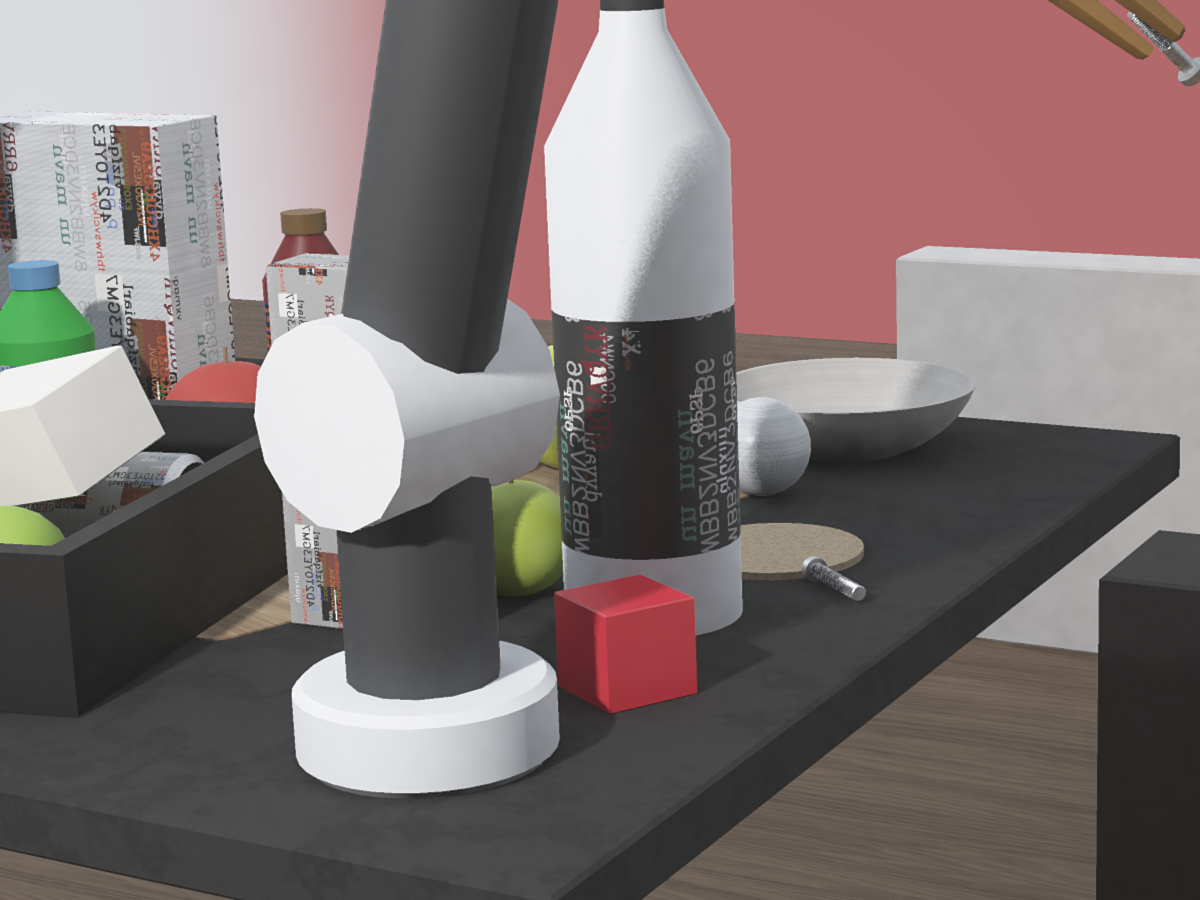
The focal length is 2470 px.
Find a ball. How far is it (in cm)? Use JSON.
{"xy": [770, 446], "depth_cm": 140.0}
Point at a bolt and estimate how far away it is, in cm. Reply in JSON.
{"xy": [831, 578], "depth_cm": 124.2}
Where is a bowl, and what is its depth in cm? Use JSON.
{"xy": [863, 395], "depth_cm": 159.4}
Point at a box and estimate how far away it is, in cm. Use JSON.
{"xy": [70, 425], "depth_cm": 119.8}
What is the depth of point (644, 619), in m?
1.08
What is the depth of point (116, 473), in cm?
128.1
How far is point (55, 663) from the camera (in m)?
1.10
